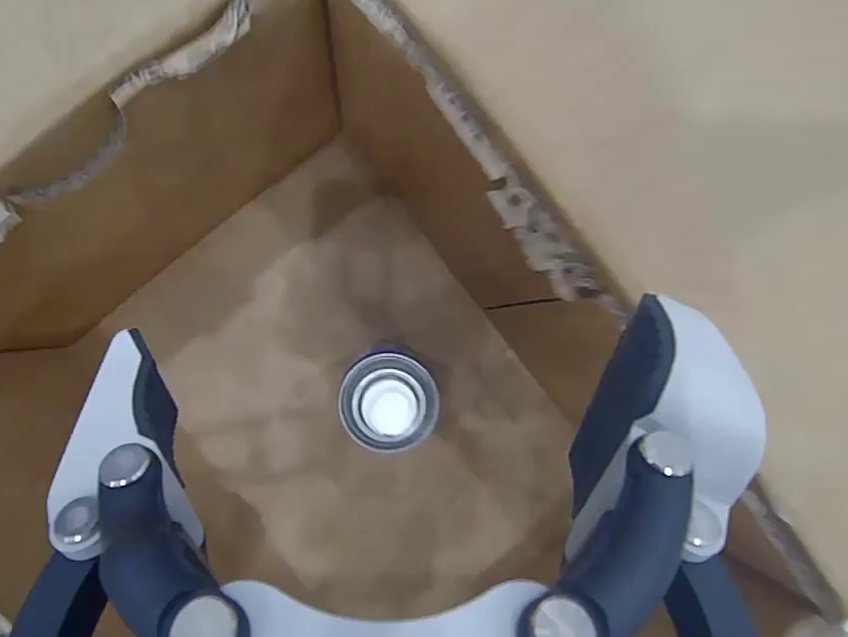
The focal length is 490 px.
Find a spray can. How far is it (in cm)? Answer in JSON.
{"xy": [390, 409], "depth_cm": 20.0}
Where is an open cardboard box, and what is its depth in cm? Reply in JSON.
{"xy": [81, 1], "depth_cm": 14.8}
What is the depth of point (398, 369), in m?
0.206
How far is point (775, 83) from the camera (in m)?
0.144
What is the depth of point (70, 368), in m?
0.282
